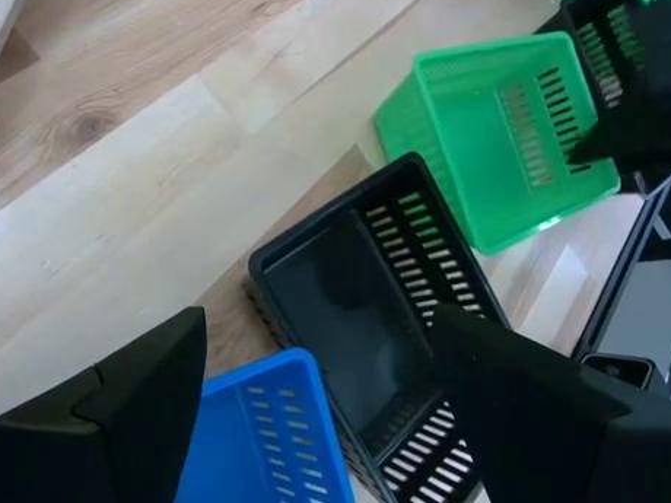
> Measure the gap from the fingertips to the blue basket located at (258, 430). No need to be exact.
The gap from the gripper tips to the blue basket located at (258, 430) is around 14 cm.
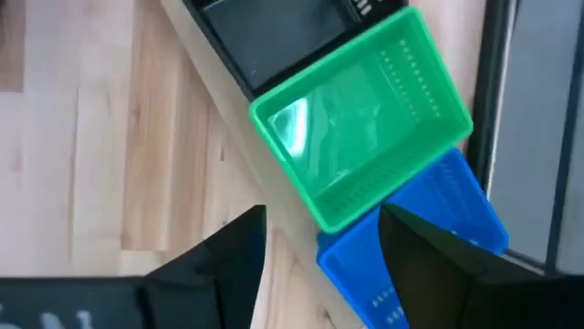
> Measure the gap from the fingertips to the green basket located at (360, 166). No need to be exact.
The gap from the gripper tips to the green basket located at (360, 166) is around 22 cm.
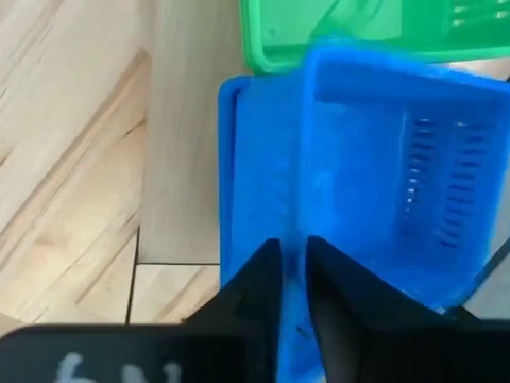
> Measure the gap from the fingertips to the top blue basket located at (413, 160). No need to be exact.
The gap from the gripper tips to the top blue basket located at (413, 160) is around 16 cm.
